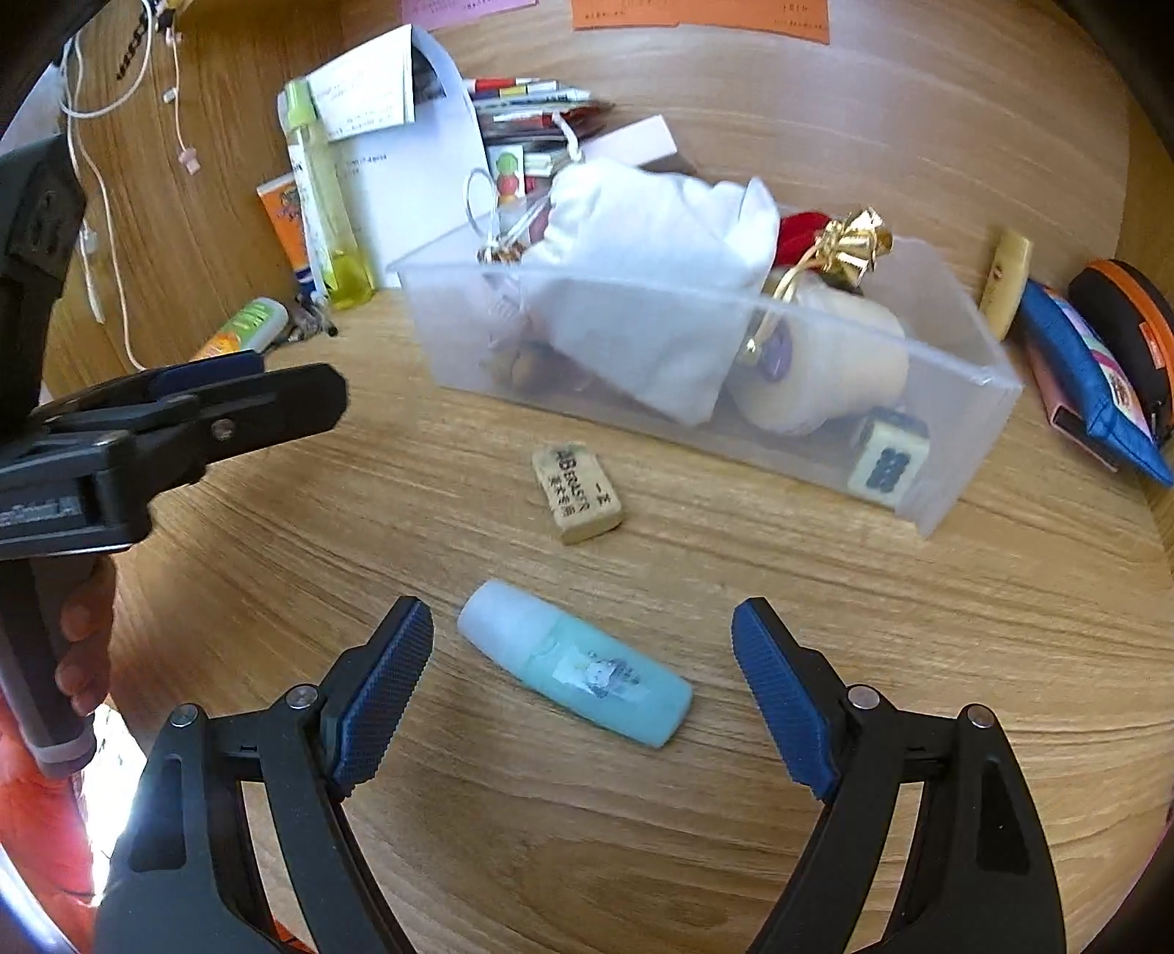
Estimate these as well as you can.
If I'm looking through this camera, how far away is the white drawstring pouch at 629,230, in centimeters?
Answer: About 14.1 cm.
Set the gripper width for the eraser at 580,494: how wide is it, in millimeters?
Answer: About 23 mm.
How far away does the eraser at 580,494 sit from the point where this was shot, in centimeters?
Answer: About 16.0 cm.
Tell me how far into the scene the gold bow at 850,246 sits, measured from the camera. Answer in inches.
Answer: About 5.5 in.
